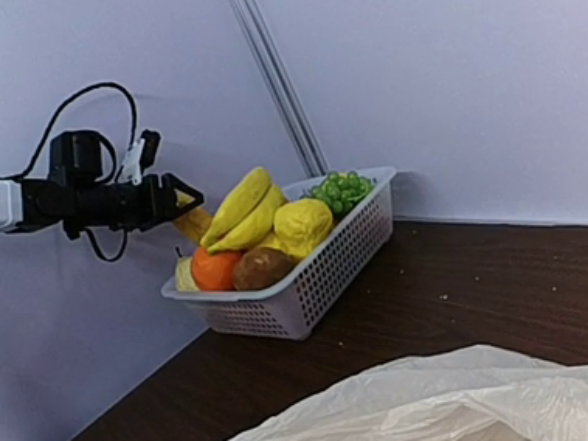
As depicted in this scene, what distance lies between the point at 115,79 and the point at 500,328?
2.198 ft

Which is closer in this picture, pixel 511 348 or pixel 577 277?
pixel 511 348

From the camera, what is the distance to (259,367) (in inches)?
26.26

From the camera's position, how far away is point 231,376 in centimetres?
67.4

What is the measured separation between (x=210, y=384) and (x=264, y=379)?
0.09 metres

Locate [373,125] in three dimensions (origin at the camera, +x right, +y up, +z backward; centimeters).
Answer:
(13.1, 16.0, -86.6)

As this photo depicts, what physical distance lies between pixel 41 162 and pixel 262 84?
1.421ft

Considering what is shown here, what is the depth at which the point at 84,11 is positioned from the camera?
756 mm

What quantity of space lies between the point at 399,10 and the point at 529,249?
1.248 feet

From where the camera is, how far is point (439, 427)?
10.87 inches

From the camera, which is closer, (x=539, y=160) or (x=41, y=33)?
(x=539, y=160)

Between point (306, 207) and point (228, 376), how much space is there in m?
0.25

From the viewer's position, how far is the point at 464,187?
783mm

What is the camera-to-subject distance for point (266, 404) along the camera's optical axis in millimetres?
588

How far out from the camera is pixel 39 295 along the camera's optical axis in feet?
2.39

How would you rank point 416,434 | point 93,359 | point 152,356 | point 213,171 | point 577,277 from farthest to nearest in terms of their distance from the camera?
point 213,171, point 152,356, point 93,359, point 577,277, point 416,434

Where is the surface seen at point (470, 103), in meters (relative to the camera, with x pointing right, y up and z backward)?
(0.245, 0.166, -0.696)

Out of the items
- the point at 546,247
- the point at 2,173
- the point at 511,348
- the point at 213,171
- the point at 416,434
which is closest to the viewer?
the point at 416,434

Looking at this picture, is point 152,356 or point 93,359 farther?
point 152,356

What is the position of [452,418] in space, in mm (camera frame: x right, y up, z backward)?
(88, -112, -273)

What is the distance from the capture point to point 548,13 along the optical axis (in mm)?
543

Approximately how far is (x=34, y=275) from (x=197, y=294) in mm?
264

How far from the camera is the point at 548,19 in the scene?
1.798 feet
